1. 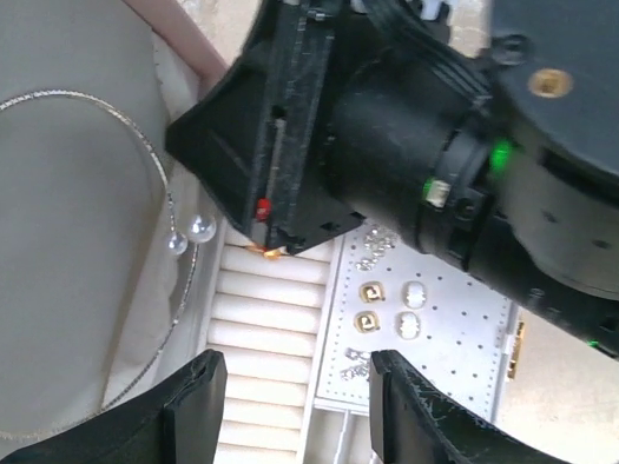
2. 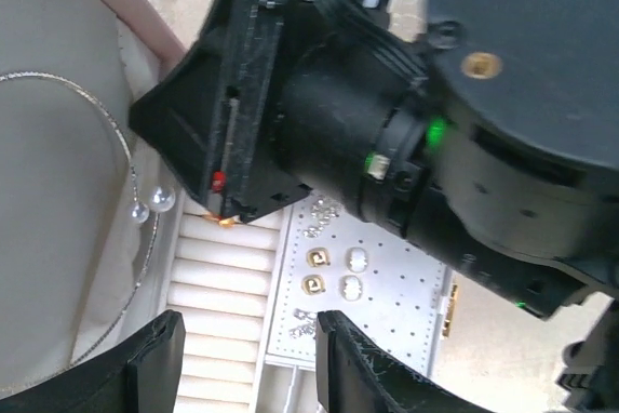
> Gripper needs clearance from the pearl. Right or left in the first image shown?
right
